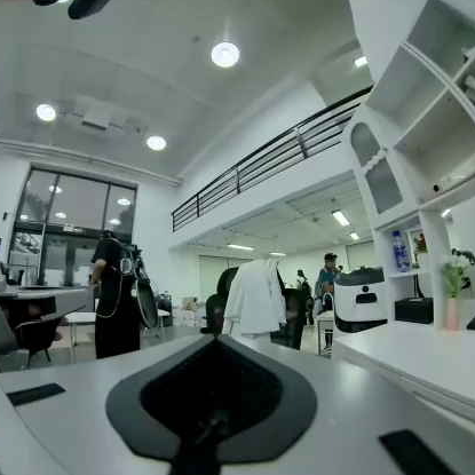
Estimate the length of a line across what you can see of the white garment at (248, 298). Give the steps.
True span: about 25.6 cm
Endpoints: (228, 298), (283, 298)
Span in the image = 283 - 228 = 55 px
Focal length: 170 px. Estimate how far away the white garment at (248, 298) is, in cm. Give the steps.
Distance from the camera = focal length * true span / span in the image = 170 * 25.6 / 55 = 79.1 cm
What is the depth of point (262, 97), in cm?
313.6
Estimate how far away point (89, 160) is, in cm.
352.0
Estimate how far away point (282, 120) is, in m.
2.987
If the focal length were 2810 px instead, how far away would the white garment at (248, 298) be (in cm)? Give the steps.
Distance from the camera = focal length * true span / span in the image = 2810 * 25.6 / 55 = 1307.9 cm
